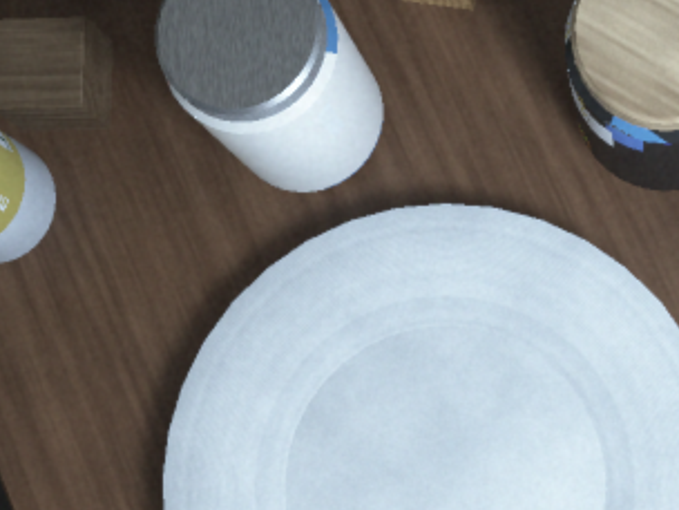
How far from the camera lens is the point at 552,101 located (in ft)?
2.593

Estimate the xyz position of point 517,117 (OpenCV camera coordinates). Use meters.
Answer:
(0.082, -0.063, 0.792)

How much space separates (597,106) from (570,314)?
116 mm

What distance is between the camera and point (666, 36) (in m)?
0.665

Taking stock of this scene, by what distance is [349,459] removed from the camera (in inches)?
30.54

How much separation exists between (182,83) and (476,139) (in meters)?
0.172

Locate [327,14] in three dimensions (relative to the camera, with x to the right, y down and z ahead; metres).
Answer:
(-0.005, -0.095, 0.689)

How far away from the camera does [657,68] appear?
66.4cm

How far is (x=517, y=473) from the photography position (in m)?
0.761

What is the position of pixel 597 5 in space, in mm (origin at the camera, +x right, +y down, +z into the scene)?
(101, -97, 673)

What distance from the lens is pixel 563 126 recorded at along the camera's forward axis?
788 millimetres

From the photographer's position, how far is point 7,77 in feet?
2.610

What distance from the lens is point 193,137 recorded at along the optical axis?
819mm

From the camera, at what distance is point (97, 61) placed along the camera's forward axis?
0.810m
